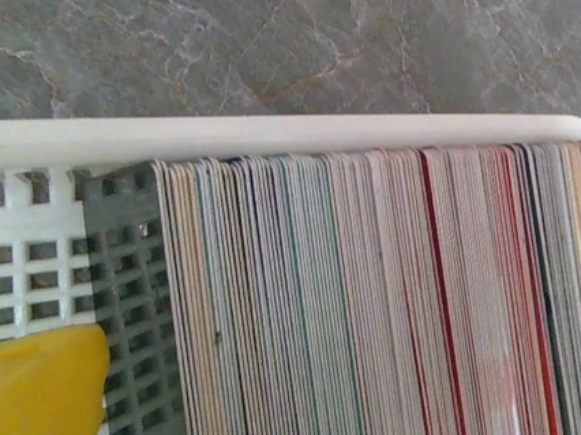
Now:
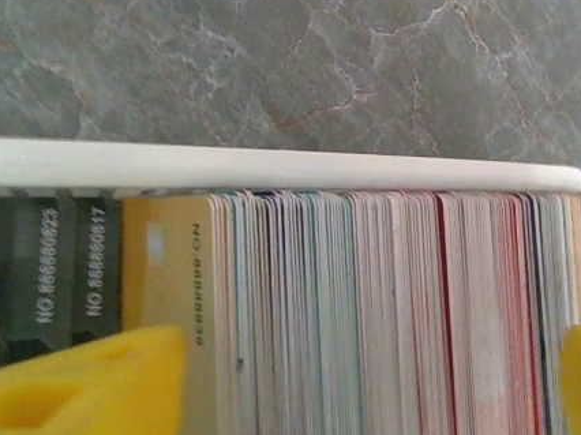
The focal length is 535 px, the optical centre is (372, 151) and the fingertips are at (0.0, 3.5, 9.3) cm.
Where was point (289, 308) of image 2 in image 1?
[267, 275]
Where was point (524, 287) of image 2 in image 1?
[523, 240]
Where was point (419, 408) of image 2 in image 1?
[417, 373]
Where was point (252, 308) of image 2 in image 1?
[226, 278]
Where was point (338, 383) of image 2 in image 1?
[327, 351]
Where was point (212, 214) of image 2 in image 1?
[174, 184]
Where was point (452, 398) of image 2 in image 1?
[452, 361]
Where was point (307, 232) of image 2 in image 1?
[280, 196]
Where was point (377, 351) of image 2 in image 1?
[366, 315]
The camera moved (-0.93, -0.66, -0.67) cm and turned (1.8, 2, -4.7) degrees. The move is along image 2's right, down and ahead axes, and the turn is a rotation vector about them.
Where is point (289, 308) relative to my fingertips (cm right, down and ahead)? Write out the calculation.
Match in image 1: (267, 275)
Lens distortion: small
Without the rotation = (267, 275) rotated by (-1.8, -2, 4.7) degrees = (236, 284)
Shift in x = 236 − 289 = -53 px
Pixels from centre = 236 − 372 = -136 px
Depth = (focal length × move right − pixels from centre × move ahead) ÷ shift = (535 × (-0.93) − (-136) × (-0.67)) ÷ (-53) = (-497.55 − 91.12) ÷ (-53) = -588.67 ÷ (-53) = 11.1 cm
Right of the camera = (x − centre x) × depth ÷ focal length = (289 − 372) × 11.1 ÷ 535 = -1.7 cm
Down from the camera = (y − centre y) × depth ÷ focal length = (308 − 151) × 11.1 ÷ 535 = 3.3 cm
Offset = (right, down, depth) − fingertips = (-1.7, 3.3, 11.1) − (0.0, 3.5, 9.3) = (-1.7, -0.2, 1.8) cm
Between the fingers? no
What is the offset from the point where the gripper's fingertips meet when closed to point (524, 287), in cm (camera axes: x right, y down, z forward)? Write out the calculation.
Match in image 1: (523, 240)
Lens distortion: small
Without the rotation = (523, 240) rotated by (-1.8, -2, 4.7) degrees = (495, 268)
Shift in x = 495 − 524 = -29 px
Pixels from centre = 495 − 372 = 123 px
Depth = (focal length × move right − pixels from centre × move ahead) ÷ shift = (535 × (-0.93) − 123 × (-0.67)) ÷ (-29) = (-497.55 − (-82.41)) ÷ (-29) = -415.14 ÷ (-29) = 14.3 cm
Right of the camera = (x − centre x) × depth ÷ focal length = (524 − 372) × 14.3 ÷ 535 = 4.1 cm
Down from the camera = (y − centre y) × depth ÷ focal length = (287 − 151) × 14.3 ÷ 535 = 3.6 cm
Offset = (right, down, depth) − fingertips = (4.1, 3.6, 14.3) − (0.0, 3.5, 9.3) = (4.1, 0.1, 5.0) cm
Between the fingers? no
